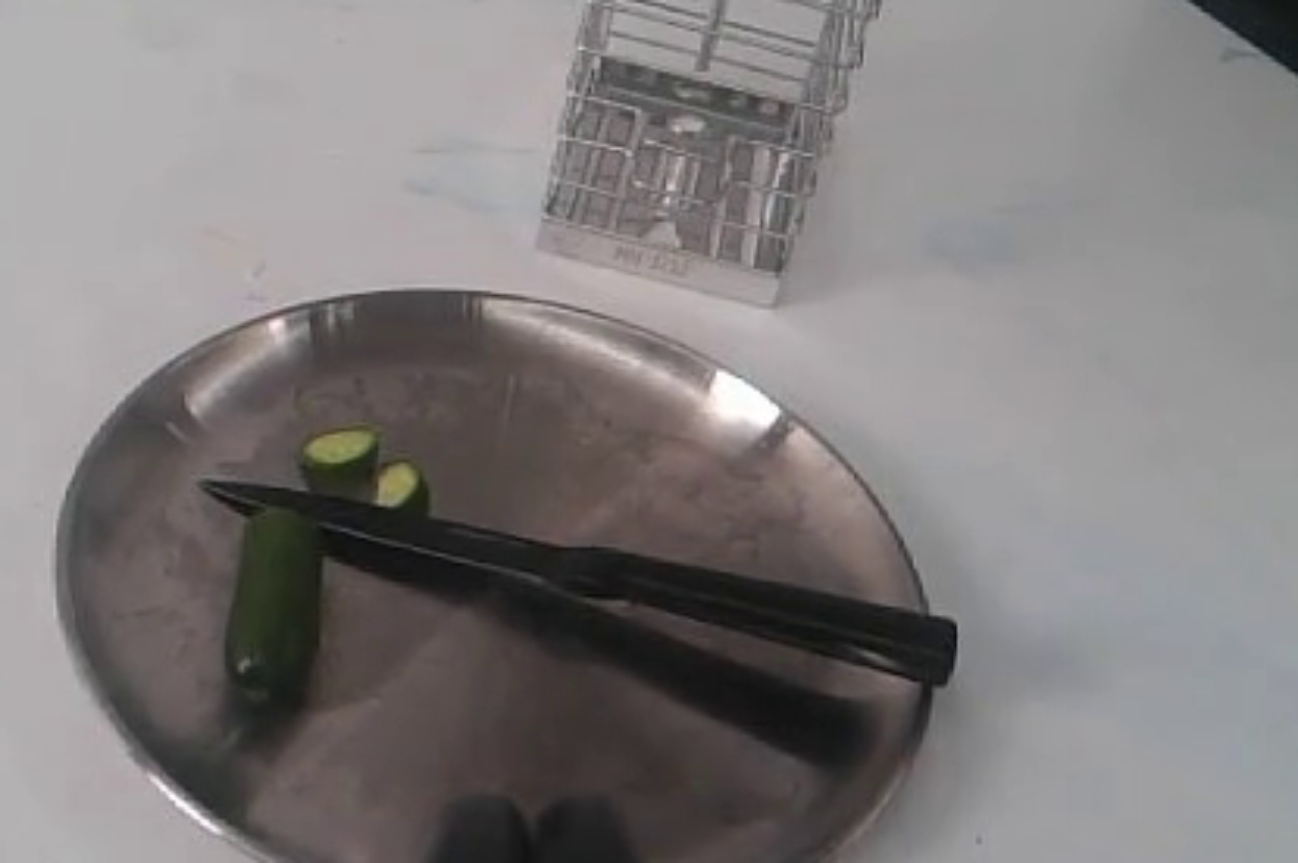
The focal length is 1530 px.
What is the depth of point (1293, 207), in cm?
75.5
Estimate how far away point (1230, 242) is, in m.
0.72
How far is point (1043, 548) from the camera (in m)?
0.53
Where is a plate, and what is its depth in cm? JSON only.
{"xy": [561, 426], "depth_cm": 52.7}
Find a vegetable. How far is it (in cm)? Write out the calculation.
Position in the image: (276, 598)
Edge pixels: (229, 606), (320, 606)
Size in the image = 320 - 229 = 91 px
Real size ≈ 2.5 cm
Depth = focal length · real size / size in the image = 1530 · 2.5 / 91 = 42.0 cm
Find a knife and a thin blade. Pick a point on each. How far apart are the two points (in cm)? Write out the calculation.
Knife: at (867, 633), depth ≈ 43.8 cm
Thin blade: at (464, 545), depth ≈ 45.7 cm
Difference across the image ≈ 11.8 cm
Depth difference = 45.7 - 43.8 = 1.9 cm
Straight-line distance = √(difference across the image² + depth difference²) = √(11.8² + 1.9²) = 12.0 cm
